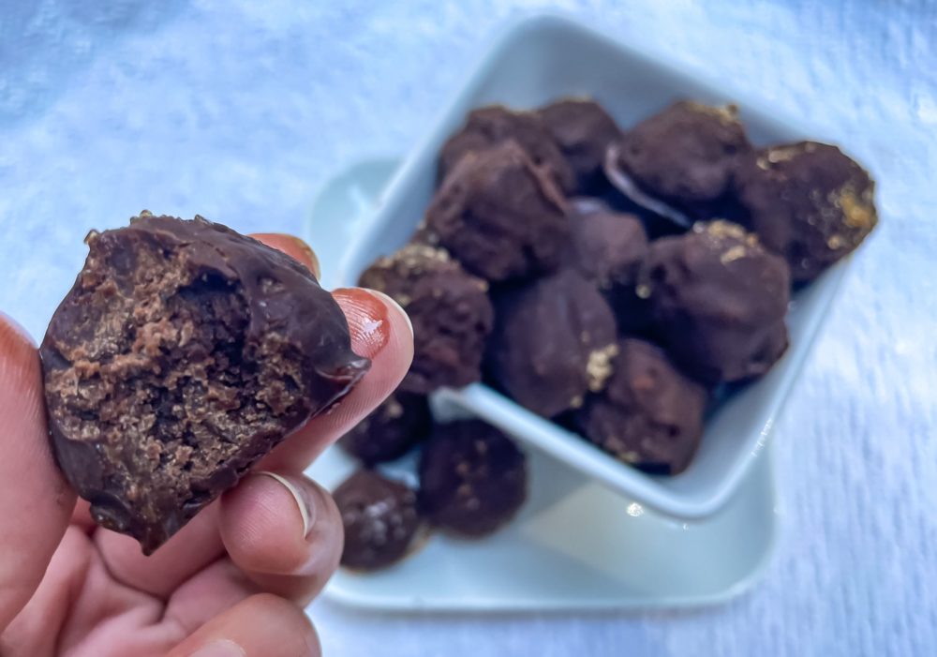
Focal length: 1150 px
What's the range from the camera to the bitten chocolate truffle @ (184, 367), in cm? A rough figure will do. Answer in a sentence.
It's roughly 12 cm from the lens.
Pixel (39, 452) and pixel (493, 203): how much farther off is the second one, in cm? A rough figure will do. Answer in a sentence.
Pixel (493, 203) sits 4 cm further back.
I need to know which of pixel (102, 335) and pixel (580, 334) is farther from the camera. Answer in a sentence.
Pixel (580, 334) lies farther out.
Can you estimate how far the bitten chocolate truffle @ (184, 367) is from pixel (39, 452), in cm? A rough figure will do. Tell me briefly.
2 cm or so.
How far does pixel (493, 203) sit from pixel (102, 335), in cm? A rough figure will do. Answer in a sentence.
It comes to 6 cm.
